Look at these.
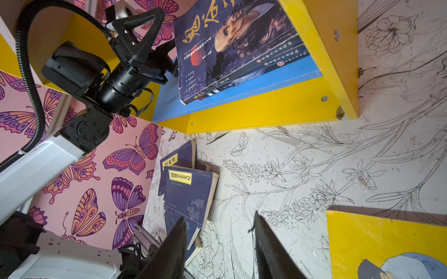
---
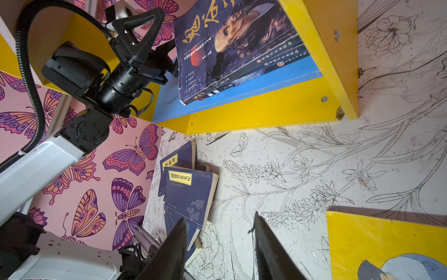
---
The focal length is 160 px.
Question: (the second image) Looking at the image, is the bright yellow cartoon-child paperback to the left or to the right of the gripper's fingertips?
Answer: right

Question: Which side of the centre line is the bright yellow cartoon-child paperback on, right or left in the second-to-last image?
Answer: right

